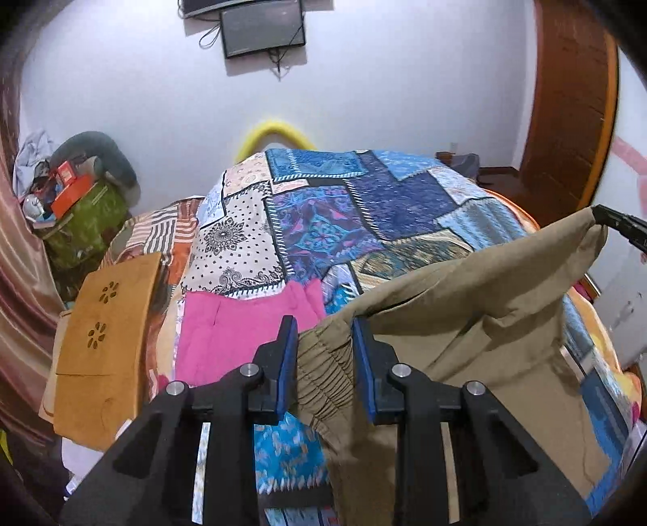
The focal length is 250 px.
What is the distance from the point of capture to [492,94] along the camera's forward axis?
3.978 ft

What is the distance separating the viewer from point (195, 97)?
0.93 meters

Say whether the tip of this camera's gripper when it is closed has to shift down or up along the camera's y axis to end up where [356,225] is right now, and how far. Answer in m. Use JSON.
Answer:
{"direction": "up", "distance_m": 0.108}

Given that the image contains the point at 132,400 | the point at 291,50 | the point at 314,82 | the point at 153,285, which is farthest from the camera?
the point at 314,82

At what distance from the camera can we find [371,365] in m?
0.08

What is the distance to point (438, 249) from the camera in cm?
38.4

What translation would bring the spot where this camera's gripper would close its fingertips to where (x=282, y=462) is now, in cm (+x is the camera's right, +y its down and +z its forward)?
(-4.8, 19.2, 7.7)

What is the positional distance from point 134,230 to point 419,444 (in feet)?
3.12

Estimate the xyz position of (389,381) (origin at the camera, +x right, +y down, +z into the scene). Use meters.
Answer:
(0.021, 0.040, 0.073)

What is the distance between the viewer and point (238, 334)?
0.36 meters

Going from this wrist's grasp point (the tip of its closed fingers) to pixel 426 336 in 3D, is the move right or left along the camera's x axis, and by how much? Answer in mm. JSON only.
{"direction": "right", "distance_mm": 61}

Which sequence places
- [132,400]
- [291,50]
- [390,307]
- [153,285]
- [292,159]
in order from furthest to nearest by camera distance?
[291,50] > [292,159] > [153,285] > [132,400] > [390,307]

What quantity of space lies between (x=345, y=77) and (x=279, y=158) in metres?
0.87

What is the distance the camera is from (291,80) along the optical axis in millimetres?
1018

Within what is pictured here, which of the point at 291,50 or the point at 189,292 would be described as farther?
the point at 291,50

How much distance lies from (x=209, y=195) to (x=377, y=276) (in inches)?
20.09

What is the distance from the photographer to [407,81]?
1118mm

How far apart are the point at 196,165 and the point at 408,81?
1317 millimetres

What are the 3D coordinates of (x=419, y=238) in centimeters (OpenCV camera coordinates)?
(17.4, -4.0, 43.4)

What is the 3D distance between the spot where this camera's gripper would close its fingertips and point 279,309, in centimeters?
26.7

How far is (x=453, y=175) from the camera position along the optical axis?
52.8 centimetres

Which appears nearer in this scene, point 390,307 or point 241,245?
point 390,307

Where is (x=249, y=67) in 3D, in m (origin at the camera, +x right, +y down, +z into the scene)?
(-0.372, -0.955, 0.912)

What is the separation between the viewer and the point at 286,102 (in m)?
1.10

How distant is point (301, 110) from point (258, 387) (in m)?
1.37

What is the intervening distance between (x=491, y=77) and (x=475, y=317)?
6.613 feet

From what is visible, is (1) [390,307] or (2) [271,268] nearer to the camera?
(1) [390,307]
